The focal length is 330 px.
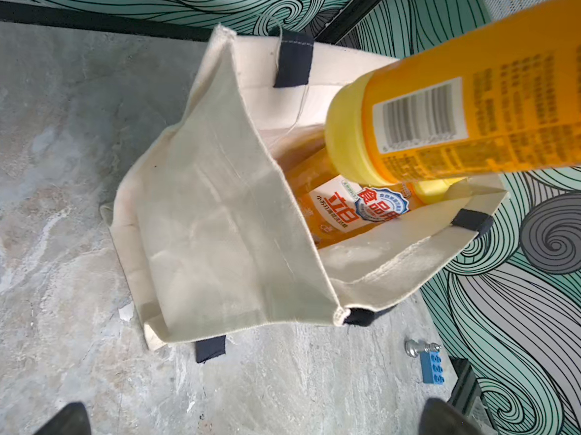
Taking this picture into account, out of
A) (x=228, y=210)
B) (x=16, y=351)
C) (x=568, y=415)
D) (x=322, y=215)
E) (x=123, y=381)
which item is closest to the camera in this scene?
(x=228, y=210)

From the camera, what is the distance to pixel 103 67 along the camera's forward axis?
1.235ft

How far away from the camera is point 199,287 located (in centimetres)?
24.6

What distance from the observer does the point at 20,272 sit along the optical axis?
26.3cm

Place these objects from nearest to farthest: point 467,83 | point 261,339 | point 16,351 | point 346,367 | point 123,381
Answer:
1. point 467,83
2. point 16,351
3. point 123,381
4. point 261,339
5. point 346,367

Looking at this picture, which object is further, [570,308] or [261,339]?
[570,308]

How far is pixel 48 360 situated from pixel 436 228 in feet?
1.209

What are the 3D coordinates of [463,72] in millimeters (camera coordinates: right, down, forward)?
(65, -52, 137)

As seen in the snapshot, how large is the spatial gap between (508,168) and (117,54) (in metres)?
0.432

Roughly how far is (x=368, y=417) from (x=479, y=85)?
0.495 meters

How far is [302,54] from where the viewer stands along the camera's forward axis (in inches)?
9.05

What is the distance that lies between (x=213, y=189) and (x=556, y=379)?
0.784 meters

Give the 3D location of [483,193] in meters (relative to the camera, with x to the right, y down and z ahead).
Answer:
(0.208, -0.024, 0.391)

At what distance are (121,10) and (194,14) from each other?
4.64 inches

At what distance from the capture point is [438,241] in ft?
1.024

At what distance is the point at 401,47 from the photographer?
2.307 feet

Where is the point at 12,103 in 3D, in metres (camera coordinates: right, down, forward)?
(-0.273, -0.105, 0.297)

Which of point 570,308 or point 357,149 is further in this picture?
point 570,308

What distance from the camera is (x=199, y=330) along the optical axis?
0.839ft

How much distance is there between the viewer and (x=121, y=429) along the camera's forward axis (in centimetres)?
28.2

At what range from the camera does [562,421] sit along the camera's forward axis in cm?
68.8

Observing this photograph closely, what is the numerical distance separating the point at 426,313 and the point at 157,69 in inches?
25.72

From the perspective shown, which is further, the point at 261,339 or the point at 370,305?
the point at 261,339
